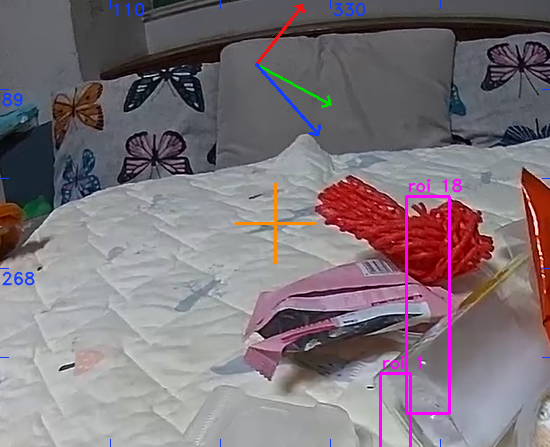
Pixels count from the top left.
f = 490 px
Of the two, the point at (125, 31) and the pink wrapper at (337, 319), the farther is the point at (125, 31).
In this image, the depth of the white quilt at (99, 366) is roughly 327 mm.
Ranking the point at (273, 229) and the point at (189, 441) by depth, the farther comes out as the point at (273, 229).
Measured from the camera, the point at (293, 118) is 1182 mm away.
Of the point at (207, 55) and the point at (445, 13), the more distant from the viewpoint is the point at (445, 13).
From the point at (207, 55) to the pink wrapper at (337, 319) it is 1205 mm.
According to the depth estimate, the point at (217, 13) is 1928 mm from the camera.
